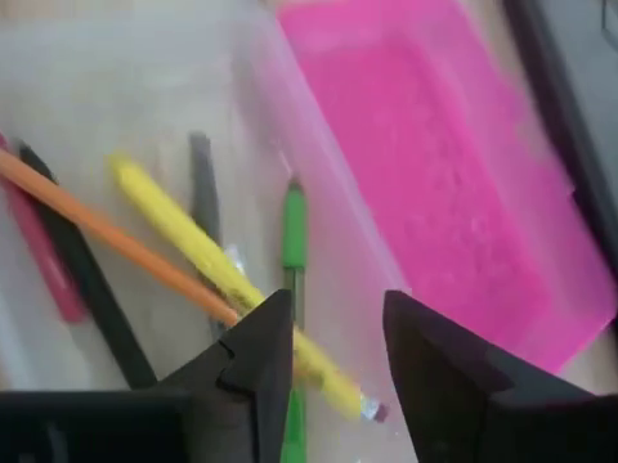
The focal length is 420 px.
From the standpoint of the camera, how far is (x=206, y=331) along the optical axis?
0.171 metres

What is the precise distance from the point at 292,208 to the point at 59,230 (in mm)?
93

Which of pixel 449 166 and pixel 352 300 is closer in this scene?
pixel 352 300

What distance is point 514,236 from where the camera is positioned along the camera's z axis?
258 mm

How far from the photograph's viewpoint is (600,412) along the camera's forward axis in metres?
0.040

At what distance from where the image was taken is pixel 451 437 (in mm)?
70

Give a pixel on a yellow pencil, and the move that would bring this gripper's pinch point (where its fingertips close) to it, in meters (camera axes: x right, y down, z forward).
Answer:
[189, 232], offset (-0.055, -0.019, 0.054)

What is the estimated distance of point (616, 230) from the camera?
0.283 metres

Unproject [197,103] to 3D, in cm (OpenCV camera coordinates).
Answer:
(-5.2, -6.0, 19.5)

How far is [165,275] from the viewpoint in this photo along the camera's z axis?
0.162 metres

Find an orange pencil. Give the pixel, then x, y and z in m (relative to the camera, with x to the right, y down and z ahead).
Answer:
[107, 232], at (-0.076, 0.000, 0.156)

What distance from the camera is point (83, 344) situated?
15.4 cm

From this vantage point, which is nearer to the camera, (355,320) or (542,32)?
(355,320)

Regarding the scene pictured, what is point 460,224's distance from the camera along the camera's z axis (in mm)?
244

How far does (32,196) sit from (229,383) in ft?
0.443

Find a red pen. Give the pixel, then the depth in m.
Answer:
(46, 255), 0.150 m

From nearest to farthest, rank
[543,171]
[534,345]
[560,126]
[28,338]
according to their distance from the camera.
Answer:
1. [28,338]
2. [534,345]
3. [543,171]
4. [560,126]

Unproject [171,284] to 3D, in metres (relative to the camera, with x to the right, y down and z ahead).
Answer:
(-0.054, 0.021, 0.163)

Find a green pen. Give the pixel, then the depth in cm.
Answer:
(295, 238), 18.5 cm

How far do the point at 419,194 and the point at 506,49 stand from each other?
165 millimetres

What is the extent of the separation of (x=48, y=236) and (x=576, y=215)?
0.269 m
